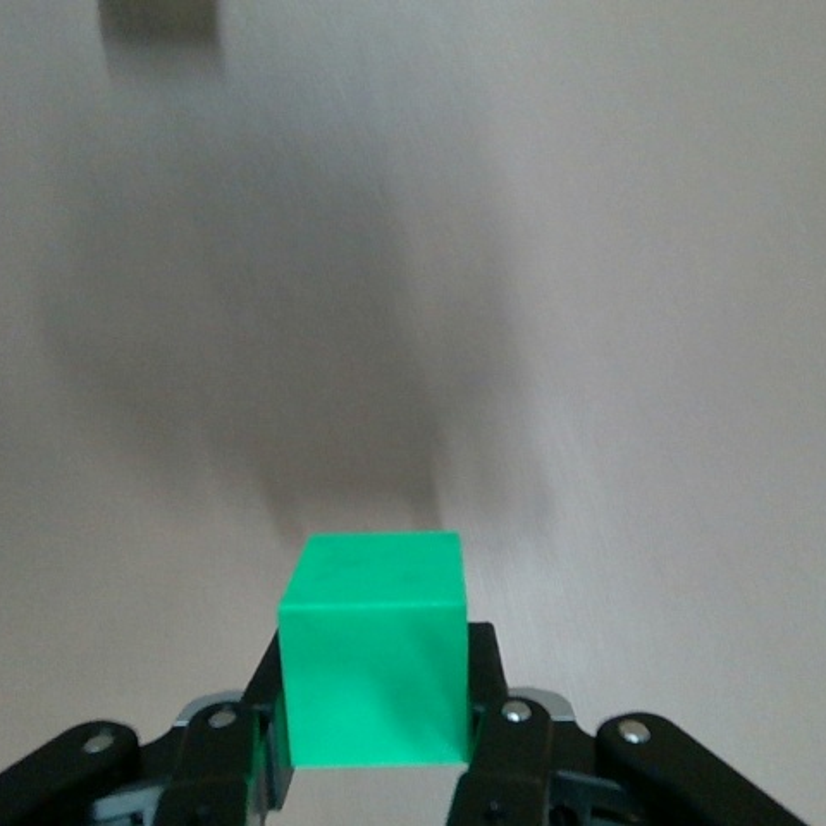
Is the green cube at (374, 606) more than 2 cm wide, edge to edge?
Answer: yes
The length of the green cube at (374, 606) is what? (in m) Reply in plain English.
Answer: The object referred to as the green cube at (374, 606) is roughly 0.049 m long.
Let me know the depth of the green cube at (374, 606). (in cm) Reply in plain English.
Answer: Looking through the camera, the green cube at (374, 606) is about 12.3 cm away.
